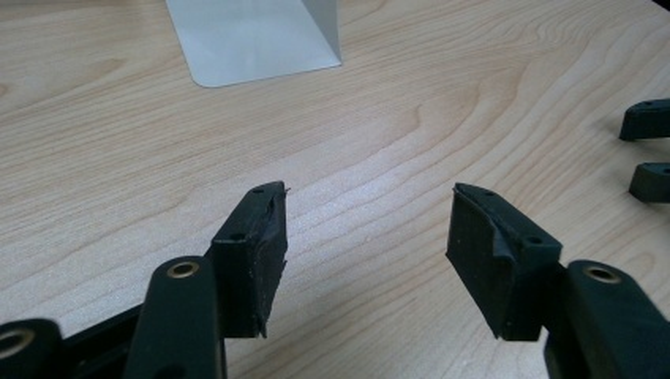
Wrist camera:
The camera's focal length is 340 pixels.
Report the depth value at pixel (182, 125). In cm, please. 16.5 centimeters
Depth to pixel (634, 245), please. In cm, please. 17.2 centimeters
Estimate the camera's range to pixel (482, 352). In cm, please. 13.2 centimeters
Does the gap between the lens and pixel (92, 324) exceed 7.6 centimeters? Yep
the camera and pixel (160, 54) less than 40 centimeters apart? Yep
